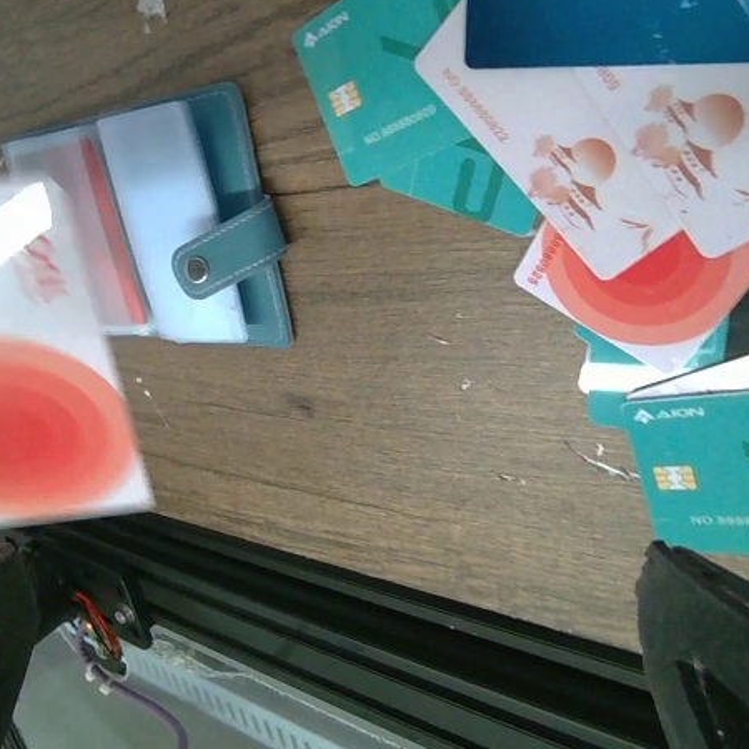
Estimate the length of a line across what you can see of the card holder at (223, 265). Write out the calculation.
Actual span ≈ 9.7 cm
Edges: (121, 111), (183, 341)
Span in pixels = √((183 − 121)² + (341 − 111)²) = 238 px
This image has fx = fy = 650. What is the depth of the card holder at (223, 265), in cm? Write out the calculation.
Distance from the camera = focal length × actual span / span in pixels = 650 × 9.7 / 238 = 26.5 cm
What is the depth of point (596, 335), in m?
0.195
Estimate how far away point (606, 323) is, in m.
0.190
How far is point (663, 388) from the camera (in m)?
0.188
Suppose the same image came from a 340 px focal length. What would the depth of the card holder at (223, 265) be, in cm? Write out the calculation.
Distance from the camera = focal length × actual span / span in pixels = 340 × 9.7 / 238 = 13.9 cm
